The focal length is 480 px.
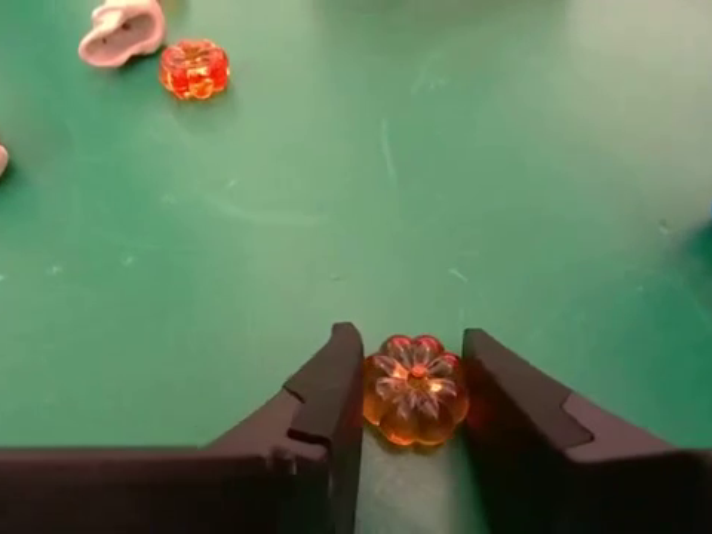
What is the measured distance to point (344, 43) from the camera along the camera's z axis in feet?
0.619

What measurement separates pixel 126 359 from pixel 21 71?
0.135m

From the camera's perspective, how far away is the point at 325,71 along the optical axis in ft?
0.582

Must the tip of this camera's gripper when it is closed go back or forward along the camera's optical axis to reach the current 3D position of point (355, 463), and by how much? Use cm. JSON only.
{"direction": "back", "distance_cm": 2.5}

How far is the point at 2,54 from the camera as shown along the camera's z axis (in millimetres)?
186

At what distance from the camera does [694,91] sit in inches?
6.62

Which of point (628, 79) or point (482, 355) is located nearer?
point (482, 355)

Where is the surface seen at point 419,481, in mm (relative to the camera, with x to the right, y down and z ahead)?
(13, 44, 97)

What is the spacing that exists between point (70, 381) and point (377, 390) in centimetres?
6.9

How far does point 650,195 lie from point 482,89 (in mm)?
67

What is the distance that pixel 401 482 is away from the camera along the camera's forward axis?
96 mm

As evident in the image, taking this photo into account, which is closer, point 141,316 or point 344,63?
point 141,316

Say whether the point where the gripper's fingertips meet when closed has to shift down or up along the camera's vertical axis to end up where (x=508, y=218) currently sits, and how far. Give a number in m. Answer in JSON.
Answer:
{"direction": "up", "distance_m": 0.033}

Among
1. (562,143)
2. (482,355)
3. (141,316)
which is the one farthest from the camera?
(562,143)

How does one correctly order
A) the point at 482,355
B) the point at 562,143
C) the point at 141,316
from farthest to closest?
1. the point at 562,143
2. the point at 141,316
3. the point at 482,355

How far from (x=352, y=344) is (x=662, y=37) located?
0.190 meters

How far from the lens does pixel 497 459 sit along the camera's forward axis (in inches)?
3.07

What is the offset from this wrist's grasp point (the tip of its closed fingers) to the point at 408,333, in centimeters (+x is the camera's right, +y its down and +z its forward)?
(-0.1, -0.3, 0.5)

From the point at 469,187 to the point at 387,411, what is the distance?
75 mm

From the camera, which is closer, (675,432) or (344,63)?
(675,432)

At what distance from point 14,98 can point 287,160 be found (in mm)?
103

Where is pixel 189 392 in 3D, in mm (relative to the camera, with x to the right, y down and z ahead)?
(-37, 28, 106)

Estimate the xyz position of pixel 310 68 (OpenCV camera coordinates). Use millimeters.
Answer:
(-17, -73, 179)

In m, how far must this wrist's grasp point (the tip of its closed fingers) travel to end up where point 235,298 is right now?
0.047

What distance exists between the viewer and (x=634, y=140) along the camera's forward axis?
153mm

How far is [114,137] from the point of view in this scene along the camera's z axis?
15.7cm

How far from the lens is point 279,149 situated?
0.502 feet
